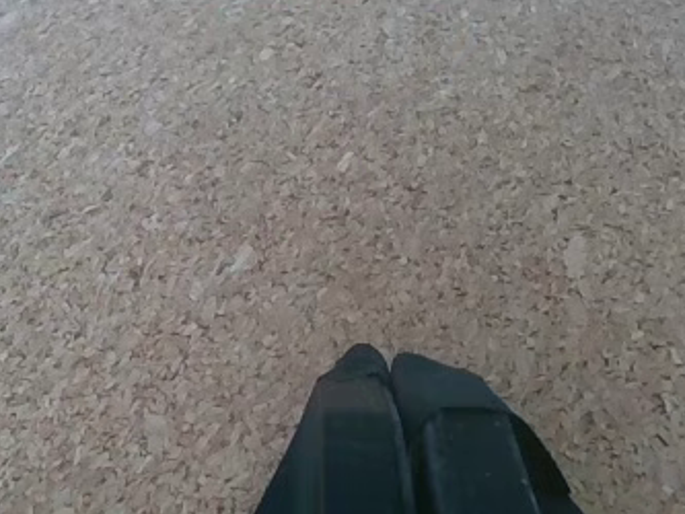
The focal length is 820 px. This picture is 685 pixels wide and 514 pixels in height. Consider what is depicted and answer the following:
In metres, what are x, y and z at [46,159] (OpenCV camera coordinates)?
(-0.054, -0.018, 0.146)

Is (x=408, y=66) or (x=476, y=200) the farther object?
(x=408, y=66)

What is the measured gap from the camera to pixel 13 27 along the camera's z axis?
0.582 feet

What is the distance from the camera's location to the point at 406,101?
5.71 inches

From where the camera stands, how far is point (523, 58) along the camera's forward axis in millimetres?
149

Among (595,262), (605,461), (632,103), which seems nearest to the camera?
(605,461)

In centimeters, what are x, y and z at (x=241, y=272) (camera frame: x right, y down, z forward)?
(-1.5, 0.3, 12.3)

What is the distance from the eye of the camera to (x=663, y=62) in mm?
144

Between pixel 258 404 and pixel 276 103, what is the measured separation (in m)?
0.06

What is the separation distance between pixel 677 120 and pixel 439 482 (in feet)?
0.29

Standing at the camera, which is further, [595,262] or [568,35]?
[568,35]

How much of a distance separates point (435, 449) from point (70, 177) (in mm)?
93

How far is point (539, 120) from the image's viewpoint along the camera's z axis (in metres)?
0.14

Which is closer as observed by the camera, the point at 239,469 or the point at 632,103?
the point at 239,469

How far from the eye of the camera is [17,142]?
0.15m

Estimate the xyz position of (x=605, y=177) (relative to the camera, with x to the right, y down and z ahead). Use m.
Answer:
(0.041, -0.012, 0.128)

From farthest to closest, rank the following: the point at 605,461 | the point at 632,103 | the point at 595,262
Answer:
the point at 632,103 > the point at 595,262 > the point at 605,461

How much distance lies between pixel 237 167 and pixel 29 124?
0.04 m

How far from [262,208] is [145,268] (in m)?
0.02

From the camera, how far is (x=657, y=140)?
0.13 metres

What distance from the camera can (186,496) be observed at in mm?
99

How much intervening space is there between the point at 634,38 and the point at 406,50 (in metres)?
0.04

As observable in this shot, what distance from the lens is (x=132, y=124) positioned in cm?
15.0
